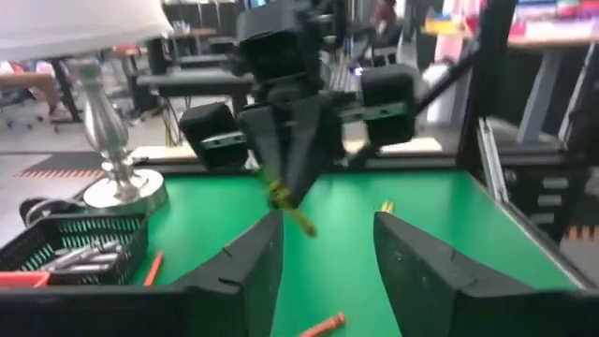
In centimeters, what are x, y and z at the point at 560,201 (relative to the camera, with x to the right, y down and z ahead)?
(52.0, 6.1, 60.4)

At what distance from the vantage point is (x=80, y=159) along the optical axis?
9.506 feet

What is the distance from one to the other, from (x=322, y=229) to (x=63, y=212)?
16.90 inches

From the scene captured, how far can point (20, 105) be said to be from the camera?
4.561 m

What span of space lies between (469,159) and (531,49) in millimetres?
1745

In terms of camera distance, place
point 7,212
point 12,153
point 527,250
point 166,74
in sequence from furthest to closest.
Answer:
point 12,153
point 7,212
point 166,74
point 527,250

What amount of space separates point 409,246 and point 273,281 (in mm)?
38

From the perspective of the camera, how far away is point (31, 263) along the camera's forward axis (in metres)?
0.386

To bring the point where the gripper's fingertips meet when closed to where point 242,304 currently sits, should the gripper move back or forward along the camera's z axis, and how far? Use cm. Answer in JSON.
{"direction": "back", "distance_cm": 5.2}

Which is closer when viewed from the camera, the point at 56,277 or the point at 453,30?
the point at 56,277

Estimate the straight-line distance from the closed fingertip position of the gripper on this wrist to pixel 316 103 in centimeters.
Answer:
12.6

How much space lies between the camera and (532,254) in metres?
0.390

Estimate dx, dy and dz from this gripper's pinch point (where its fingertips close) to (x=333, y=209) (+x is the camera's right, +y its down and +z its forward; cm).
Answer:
(4.1, 4.3, 39.0)

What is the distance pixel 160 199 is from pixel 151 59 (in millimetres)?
612

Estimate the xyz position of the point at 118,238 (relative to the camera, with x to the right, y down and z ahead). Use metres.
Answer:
(-0.258, 0.094, 0.422)

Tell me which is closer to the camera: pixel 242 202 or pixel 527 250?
pixel 527 250

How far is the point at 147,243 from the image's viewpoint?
0.416m

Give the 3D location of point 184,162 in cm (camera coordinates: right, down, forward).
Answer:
(-25.9, -2.0, 66.9)

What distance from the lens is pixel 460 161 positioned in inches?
23.38

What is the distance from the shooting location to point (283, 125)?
240 mm

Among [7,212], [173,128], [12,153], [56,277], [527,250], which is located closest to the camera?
[56,277]

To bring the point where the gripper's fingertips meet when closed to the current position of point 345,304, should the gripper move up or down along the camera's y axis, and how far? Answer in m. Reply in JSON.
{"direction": "down", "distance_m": 0.127}

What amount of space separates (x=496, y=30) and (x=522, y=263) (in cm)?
35.9

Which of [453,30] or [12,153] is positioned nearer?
[453,30]

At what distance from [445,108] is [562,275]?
10.155ft

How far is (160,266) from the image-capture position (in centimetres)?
39.4

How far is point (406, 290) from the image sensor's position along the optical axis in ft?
0.261
